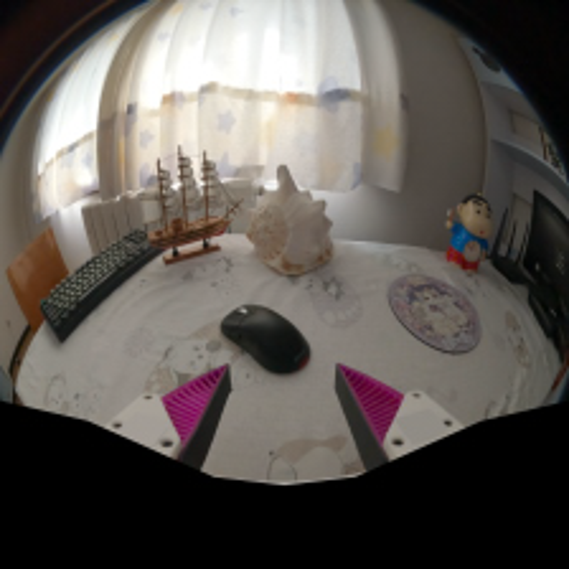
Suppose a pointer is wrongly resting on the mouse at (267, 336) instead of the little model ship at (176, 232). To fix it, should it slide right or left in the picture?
left

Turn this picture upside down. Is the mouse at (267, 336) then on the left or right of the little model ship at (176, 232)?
left

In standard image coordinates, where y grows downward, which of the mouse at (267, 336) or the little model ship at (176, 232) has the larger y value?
the mouse

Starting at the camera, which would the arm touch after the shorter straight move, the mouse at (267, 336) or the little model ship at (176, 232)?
the mouse

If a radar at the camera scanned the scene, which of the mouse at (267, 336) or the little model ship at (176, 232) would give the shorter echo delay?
the mouse

